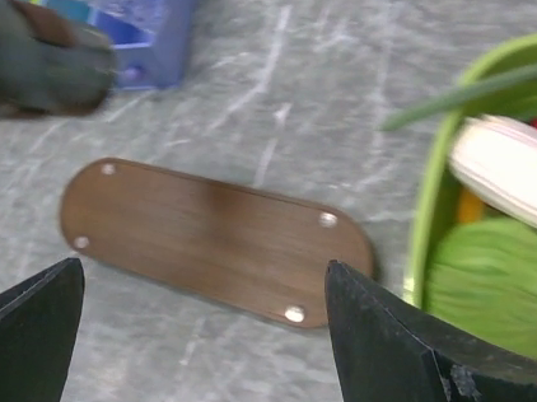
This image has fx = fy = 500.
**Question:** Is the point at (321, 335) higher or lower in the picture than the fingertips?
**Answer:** lower

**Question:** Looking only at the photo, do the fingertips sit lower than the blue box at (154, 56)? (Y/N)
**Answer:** Y

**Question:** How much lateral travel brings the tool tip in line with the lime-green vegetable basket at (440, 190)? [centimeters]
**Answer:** 15.5 centimeters right

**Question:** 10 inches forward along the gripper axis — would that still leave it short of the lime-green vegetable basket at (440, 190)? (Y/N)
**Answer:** N

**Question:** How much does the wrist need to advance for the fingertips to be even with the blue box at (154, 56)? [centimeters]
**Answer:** 34.0 centimeters

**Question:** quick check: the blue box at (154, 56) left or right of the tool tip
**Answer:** left

